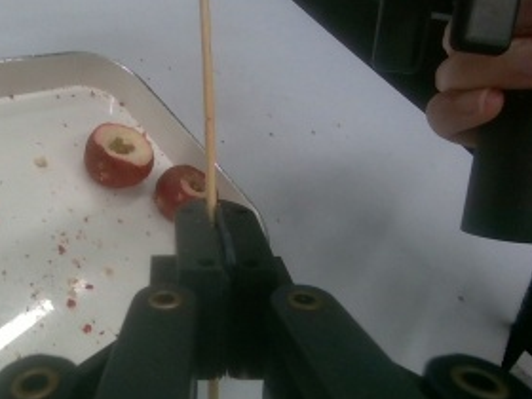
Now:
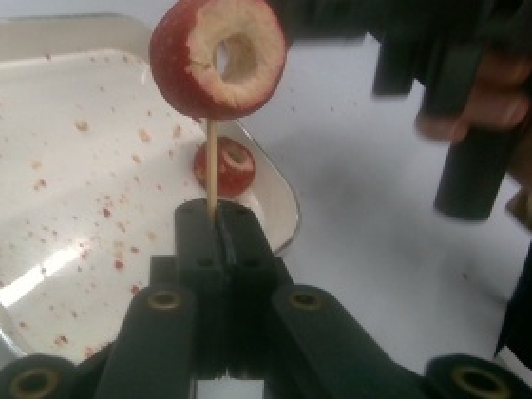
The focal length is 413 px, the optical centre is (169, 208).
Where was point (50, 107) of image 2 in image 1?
[9, 145]
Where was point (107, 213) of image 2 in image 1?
[62, 250]
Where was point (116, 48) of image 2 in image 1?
[83, 84]
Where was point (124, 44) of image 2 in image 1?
[91, 80]
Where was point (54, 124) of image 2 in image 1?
[12, 162]
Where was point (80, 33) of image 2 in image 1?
[44, 71]
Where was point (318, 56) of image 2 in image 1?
[299, 80]
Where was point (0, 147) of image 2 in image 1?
out of view
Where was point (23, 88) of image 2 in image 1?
out of view
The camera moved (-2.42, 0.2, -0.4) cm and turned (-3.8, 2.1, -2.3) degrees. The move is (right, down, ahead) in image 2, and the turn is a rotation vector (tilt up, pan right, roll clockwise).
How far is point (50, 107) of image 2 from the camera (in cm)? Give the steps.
In image 1: (9, 145)
Lens distortion: small
Corrected for the turn = (9, 145) rotated by (3.8, -2.1, 2.3) degrees = (-8, 109)
Parallax in x = -8 - 50 = -58 px
Pixels from centre = -8 - 169 = -177 px
Depth = (focal length · move right - pixels from centre · move ahead) / parallax = (413 · (-2.42) - (-177) · (-0.4)) / (-58) = (-999.46 - 70.8) / (-58) = -1070.26 / (-58) = 18.5 cm
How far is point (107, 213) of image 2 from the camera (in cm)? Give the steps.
In image 1: (62, 250)
Lens distortion: small
Corrected for the turn = (62, 250) rotated by (3.8, -2.1, 2.3) degrees = (45, 218)
Parallax in x = 45 - 107 = -62 px
Pixels from centre = 45 - 169 = -124 px
Depth = (focal length · move right - pixels from centre · move ahead) / parallax = (413 · (-2.42) - (-124) · (-0.4)) / (-62) = (-999.46 - 49.6) / (-62) = -1049.06 / (-62) = 16.9 cm
